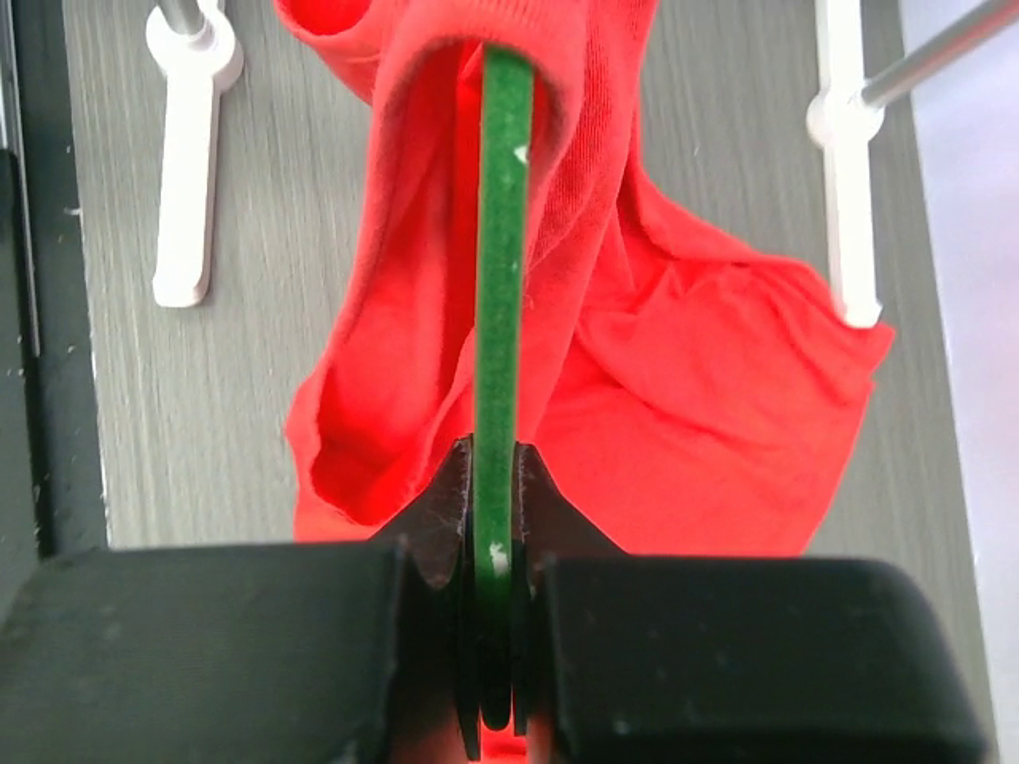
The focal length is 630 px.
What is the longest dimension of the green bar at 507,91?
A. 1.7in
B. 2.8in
B
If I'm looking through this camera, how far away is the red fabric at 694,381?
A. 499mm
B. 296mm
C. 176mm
A
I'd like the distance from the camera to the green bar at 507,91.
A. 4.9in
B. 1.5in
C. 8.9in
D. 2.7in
D
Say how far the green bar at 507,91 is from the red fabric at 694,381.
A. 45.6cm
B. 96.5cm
A
